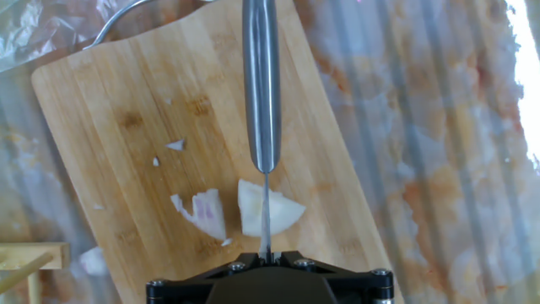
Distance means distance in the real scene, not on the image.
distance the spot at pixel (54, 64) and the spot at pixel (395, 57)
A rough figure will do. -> Approximately 30cm.
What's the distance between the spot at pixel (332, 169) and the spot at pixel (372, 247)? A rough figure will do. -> Approximately 8cm.
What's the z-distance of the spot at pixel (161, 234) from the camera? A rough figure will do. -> Approximately 34cm.
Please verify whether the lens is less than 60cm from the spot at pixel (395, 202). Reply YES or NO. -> YES.
